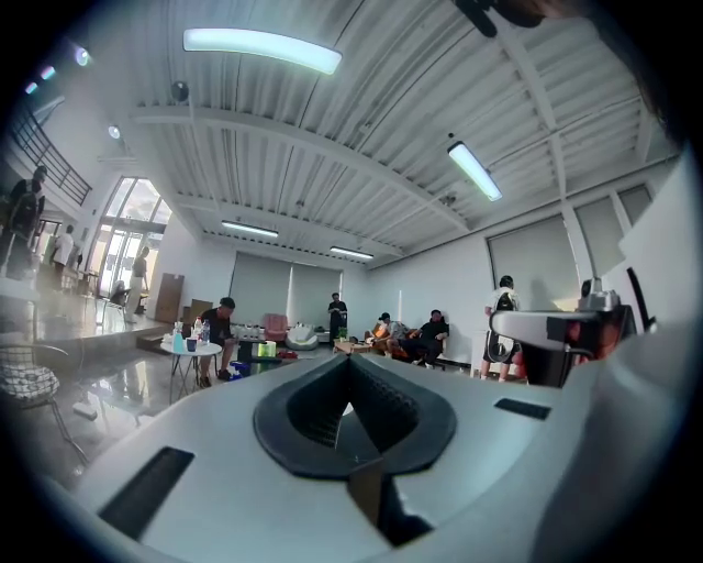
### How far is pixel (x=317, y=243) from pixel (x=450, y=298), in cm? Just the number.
368.3

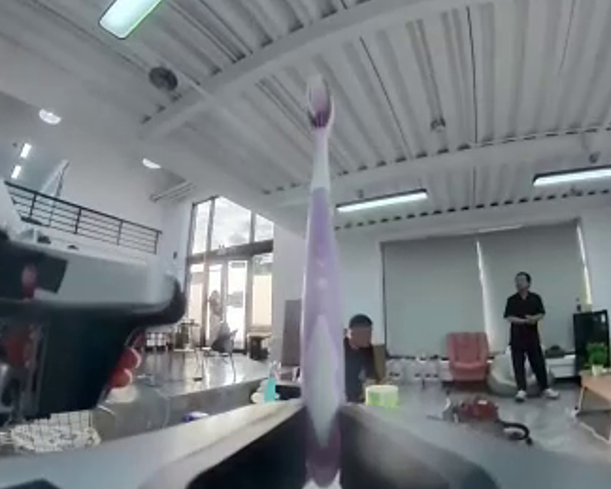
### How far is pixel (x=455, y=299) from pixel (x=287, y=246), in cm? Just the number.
328.6

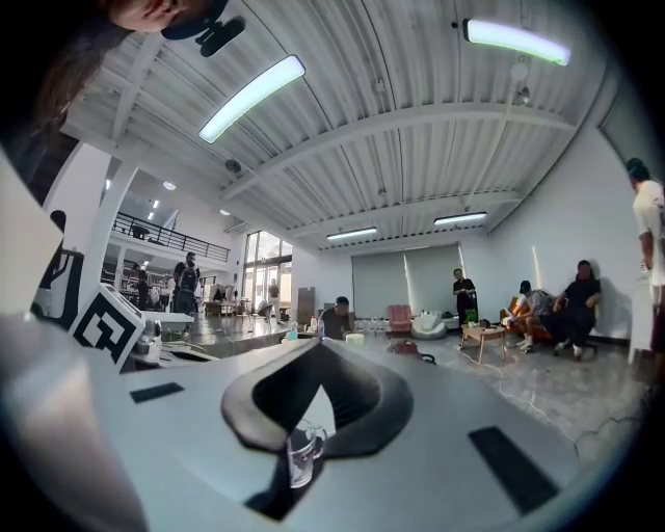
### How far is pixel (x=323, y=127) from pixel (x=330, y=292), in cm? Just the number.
437.4

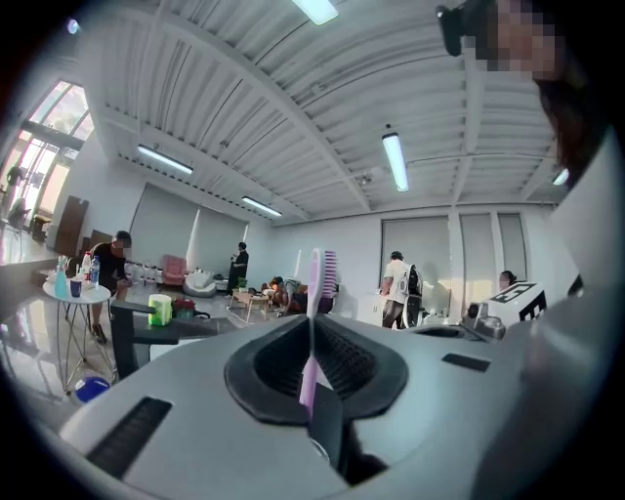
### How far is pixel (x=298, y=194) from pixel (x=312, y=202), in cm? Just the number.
51.1

